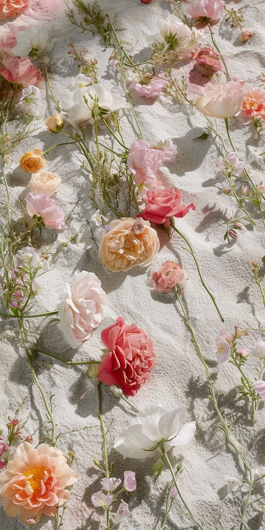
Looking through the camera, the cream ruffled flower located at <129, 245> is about 85.5 cm away.
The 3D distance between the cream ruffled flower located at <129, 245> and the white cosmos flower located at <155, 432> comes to 22.8 cm.
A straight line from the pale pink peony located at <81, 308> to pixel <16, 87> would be 40.3 cm long.
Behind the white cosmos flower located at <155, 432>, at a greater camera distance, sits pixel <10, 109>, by 31.4 cm.
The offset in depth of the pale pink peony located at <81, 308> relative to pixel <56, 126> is -21.5 cm.
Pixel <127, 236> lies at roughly 85.2 cm from the camera.
